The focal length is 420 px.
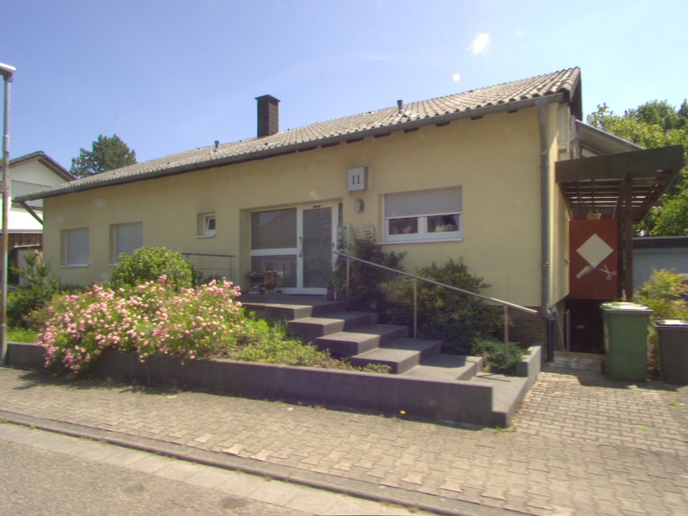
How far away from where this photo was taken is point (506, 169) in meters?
7.25

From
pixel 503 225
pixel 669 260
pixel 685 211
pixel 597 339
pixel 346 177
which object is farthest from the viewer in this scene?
pixel 685 211

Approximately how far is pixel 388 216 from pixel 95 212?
33.4 ft

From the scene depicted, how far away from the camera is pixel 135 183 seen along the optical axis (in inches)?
500

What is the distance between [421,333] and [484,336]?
975mm

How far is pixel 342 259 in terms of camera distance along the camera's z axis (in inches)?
367

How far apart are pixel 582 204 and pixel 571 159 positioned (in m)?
3.59

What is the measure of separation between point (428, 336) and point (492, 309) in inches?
59.5

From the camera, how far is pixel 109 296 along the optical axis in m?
7.00

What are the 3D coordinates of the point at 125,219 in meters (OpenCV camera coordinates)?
(-6.51, -1.10, 12.89)

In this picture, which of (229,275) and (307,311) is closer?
(307,311)

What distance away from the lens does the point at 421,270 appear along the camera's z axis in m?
7.98

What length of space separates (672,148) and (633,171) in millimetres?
637

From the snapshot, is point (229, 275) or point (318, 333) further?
point (229, 275)

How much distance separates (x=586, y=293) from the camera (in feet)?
39.8

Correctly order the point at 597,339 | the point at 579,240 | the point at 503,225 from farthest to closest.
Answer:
the point at 597,339
the point at 579,240
the point at 503,225

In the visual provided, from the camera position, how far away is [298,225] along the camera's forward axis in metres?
9.98

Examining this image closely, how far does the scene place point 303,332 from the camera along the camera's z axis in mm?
5897

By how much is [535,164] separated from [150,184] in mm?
10219

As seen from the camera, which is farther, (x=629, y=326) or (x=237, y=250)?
(x=237, y=250)

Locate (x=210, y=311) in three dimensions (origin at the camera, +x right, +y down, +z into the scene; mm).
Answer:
(-1993, 762, 6378)

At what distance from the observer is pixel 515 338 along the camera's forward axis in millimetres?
7151

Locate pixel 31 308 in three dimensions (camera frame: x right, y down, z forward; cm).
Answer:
(-744, 118, 1035)
